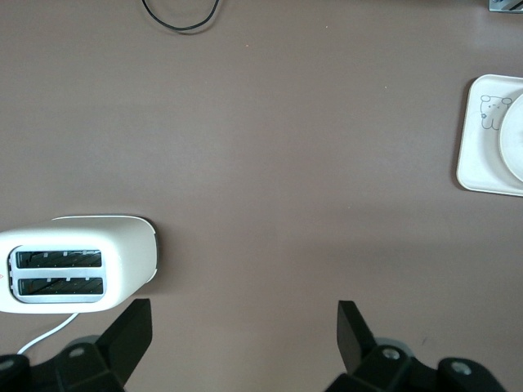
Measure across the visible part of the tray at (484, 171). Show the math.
Actual size ~ 22.3 cm
Opposite edges: (489, 74), (489, 192)
Size in the image = 192 - 74 = 118 px
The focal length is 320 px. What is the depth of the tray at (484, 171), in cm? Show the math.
Depth = focal length * actual size / size in the image = 320 * 22.3 / 118 = 60.5 cm
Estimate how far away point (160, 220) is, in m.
0.620
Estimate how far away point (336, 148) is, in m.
0.611
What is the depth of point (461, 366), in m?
0.095
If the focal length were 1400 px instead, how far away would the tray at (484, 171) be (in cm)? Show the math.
Depth = focal length * actual size / size in the image = 1400 * 22.3 / 118 = 264.6 cm
